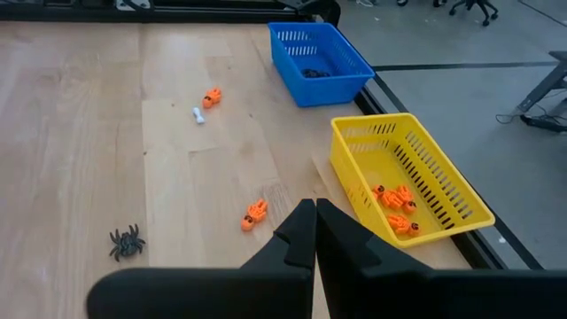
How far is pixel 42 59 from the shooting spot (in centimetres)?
39.1

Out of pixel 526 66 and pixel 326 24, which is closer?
pixel 326 24

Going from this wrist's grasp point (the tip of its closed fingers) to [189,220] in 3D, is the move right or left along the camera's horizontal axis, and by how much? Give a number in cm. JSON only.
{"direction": "left", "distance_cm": 10.4}

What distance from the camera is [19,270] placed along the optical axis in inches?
9.11

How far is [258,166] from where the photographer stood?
13.15 inches

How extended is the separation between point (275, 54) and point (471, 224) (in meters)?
0.34

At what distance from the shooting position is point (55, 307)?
221 mm

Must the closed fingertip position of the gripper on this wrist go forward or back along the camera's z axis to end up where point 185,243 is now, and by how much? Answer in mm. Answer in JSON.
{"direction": "forward", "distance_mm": 154}

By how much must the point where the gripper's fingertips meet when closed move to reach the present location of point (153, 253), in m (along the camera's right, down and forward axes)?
(-0.127, 0.064, 0.144)

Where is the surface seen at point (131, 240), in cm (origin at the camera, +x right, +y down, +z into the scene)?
(-13.7, 7.2, 25.5)

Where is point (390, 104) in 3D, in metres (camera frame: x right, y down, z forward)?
(0.707, -0.378, 1.928)

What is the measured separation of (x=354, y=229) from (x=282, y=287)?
0.152 feet

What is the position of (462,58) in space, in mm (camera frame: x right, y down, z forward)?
(1609, -917, 2578)

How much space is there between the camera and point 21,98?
34.0 cm

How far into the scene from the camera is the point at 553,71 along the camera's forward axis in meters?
2.01

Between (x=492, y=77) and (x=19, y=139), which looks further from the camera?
(x=492, y=77)

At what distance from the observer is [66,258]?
24.0cm

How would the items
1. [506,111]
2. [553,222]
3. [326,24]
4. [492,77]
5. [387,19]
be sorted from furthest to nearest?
[387,19], [492,77], [506,111], [553,222], [326,24]

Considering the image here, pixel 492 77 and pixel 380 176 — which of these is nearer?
pixel 380 176

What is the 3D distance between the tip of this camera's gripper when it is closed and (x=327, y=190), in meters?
0.22

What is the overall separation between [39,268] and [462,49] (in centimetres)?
331.0

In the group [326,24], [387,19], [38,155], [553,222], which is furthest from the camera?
[387,19]

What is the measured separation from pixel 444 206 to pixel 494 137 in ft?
6.54

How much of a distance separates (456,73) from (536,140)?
2.580 feet

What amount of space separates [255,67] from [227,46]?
0.07 metres

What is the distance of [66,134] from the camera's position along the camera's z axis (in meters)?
0.32

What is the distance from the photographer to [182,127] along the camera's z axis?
1.159 feet
